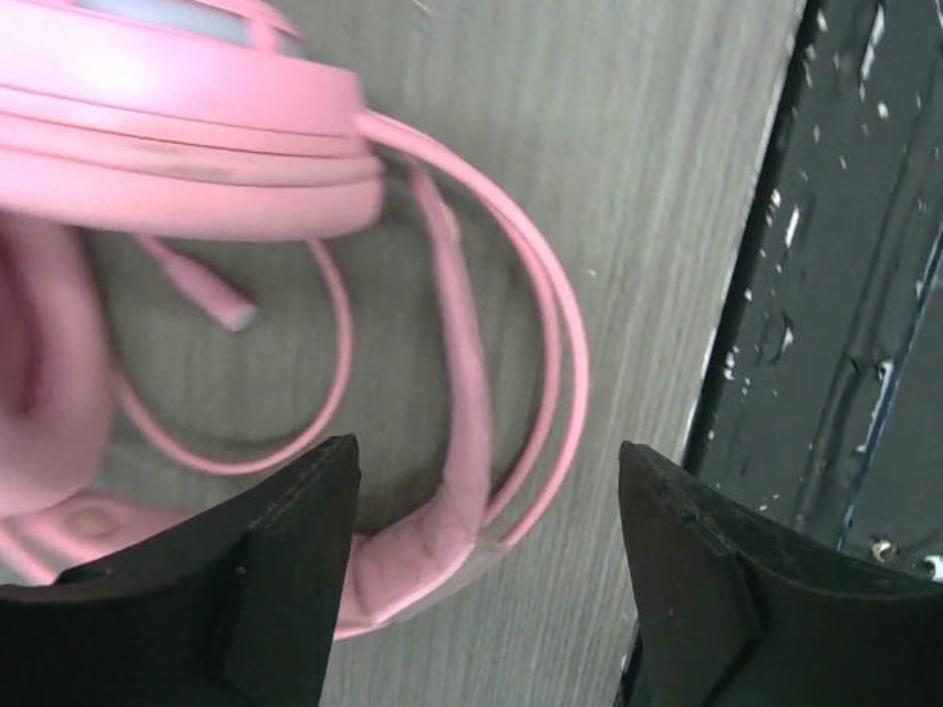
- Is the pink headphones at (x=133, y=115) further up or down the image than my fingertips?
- Up
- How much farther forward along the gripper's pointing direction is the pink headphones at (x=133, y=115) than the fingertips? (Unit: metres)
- ~0.030m
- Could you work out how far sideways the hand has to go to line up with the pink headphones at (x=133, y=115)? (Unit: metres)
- Left: 0.064m
